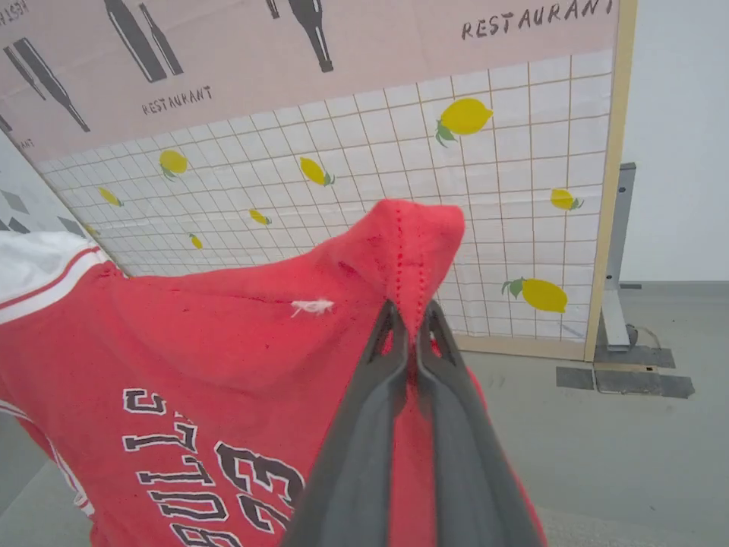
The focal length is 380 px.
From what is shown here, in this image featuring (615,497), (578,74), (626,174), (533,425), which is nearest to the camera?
(578,74)

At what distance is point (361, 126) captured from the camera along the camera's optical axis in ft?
1.95

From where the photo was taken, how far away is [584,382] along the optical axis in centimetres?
74.3

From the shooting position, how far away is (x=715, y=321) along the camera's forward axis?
73.6 cm

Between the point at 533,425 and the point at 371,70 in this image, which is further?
the point at 533,425

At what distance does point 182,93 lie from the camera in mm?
669

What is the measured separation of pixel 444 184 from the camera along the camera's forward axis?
1.998 ft

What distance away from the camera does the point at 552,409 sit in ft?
2.39

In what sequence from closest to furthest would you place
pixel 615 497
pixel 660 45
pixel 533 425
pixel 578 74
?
pixel 578 74 → pixel 660 45 → pixel 615 497 → pixel 533 425

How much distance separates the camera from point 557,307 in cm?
69.2

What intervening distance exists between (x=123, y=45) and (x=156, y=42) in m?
0.07

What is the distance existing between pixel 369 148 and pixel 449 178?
0.14 metres

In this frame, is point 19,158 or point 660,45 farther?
point 19,158

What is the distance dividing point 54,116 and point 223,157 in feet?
1.36

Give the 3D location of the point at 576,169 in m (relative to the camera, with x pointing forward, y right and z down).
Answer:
(0.512, 0.306, -0.151)

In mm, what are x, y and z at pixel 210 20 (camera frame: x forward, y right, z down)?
(564, -227, -375)

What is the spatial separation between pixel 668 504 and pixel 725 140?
610mm

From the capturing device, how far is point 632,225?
28.19 inches

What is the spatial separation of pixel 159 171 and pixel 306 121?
0.40m

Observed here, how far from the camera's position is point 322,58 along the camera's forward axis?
0.54 meters

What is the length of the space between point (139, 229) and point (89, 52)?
1.470ft

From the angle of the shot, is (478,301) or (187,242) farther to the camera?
(187,242)

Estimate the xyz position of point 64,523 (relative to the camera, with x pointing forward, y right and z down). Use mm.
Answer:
(466, -363, 302)
